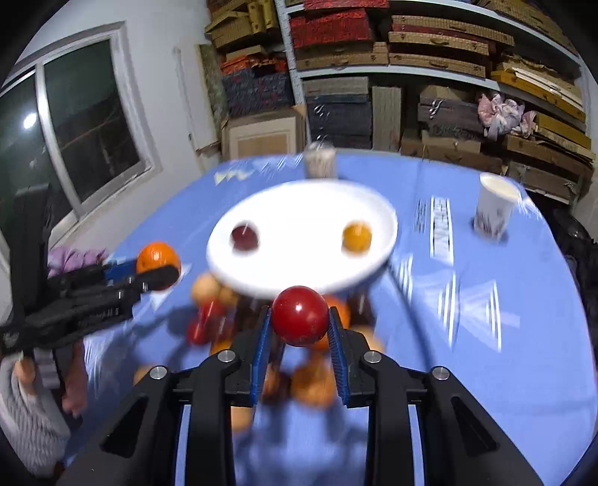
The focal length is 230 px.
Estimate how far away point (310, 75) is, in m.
1.031
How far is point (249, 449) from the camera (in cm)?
13.5
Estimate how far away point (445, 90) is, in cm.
79.7
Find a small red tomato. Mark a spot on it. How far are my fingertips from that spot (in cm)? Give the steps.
Where the fingertips would meet: at (302, 318), depth ~ 12.9 cm
Small red tomato: at (299, 316), depth ~ 10.9 cm
Forward = object depth - fingertip depth = 10.9 - 12.9 = -2.0 cm
Right of the fingertips ~ -0.1 cm
Down from the fingertips ~ -0.7 cm
Distance = sqrt(forward**2 + right**2 + down**2) = sqrt((-2.0)**2 + (-0.1)**2 + (-0.7)**2) = 2.1 cm
